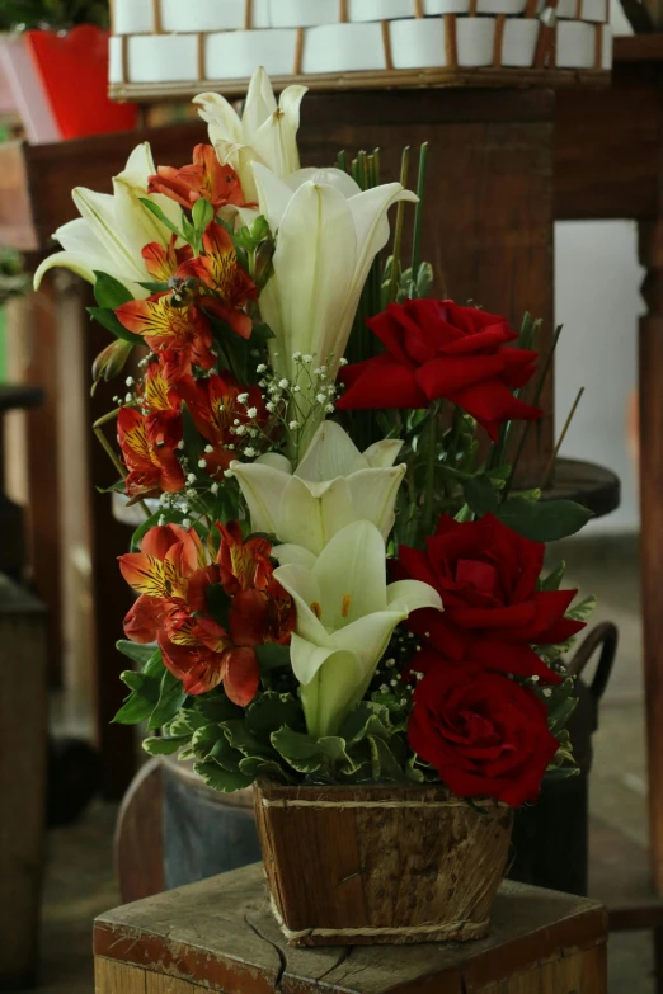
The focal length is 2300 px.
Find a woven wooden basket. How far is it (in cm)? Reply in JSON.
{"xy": [380, 862], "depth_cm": 129.4}
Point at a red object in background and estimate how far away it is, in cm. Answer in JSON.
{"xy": [79, 80], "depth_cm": 206.3}
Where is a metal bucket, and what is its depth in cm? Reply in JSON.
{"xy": [565, 797], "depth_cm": 173.7}
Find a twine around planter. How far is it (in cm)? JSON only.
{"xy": [363, 802], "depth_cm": 128.6}
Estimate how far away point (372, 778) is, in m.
1.300
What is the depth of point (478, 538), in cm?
128.4
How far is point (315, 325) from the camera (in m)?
1.319
